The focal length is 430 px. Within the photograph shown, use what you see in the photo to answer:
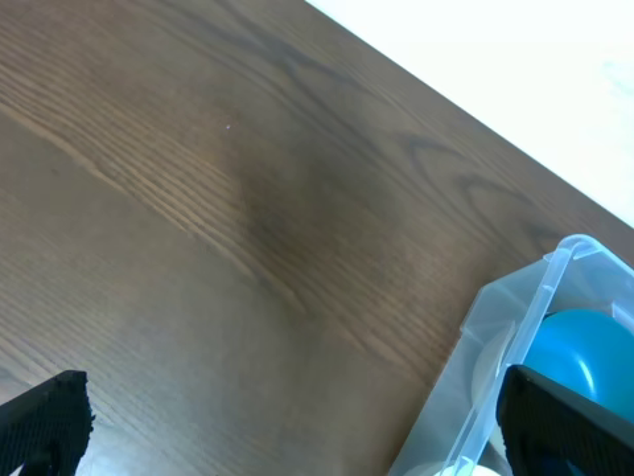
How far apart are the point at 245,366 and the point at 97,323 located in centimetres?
14.5

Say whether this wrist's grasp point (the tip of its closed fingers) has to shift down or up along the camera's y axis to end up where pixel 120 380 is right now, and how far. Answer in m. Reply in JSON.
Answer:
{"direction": "down", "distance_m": 0.096}

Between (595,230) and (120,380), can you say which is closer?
(120,380)

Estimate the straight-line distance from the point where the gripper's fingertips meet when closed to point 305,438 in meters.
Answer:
0.35

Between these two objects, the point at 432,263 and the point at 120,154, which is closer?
the point at 120,154

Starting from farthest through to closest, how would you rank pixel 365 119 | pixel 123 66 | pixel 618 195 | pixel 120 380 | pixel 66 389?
pixel 618 195, pixel 365 119, pixel 123 66, pixel 120 380, pixel 66 389

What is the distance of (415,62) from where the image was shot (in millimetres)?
567

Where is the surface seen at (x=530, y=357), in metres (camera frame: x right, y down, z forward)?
(0.228, 0.128, 0.475)

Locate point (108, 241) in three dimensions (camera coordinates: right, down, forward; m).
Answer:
(-0.205, 0.003, 0.407)

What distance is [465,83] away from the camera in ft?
1.83

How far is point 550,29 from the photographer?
0.46m

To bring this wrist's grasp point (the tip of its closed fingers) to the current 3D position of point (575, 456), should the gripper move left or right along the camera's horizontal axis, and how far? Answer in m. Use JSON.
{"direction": "right", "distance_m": 0.049}

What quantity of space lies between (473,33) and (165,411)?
517 mm

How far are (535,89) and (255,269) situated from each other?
38.9 centimetres

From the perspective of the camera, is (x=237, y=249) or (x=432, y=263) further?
(x=432, y=263)

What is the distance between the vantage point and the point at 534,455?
0.08 metres

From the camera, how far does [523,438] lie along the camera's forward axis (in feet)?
0.27

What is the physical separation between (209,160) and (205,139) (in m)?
0.03

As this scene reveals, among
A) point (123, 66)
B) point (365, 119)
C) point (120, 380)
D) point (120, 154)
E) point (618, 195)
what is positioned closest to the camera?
point (120, 380)

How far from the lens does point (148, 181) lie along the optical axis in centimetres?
43.6

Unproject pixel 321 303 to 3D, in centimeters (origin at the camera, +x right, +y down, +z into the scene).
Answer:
(0.4, 6.9, 45.5)

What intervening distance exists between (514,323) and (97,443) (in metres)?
0.39

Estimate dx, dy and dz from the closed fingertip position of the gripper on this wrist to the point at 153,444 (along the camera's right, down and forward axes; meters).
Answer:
(-0.138, 0.151, 0.276)

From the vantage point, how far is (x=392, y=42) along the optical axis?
0.56 m

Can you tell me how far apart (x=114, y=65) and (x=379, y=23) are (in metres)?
0.33

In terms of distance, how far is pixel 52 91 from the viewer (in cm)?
43.1

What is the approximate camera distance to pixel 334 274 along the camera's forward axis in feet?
1.54
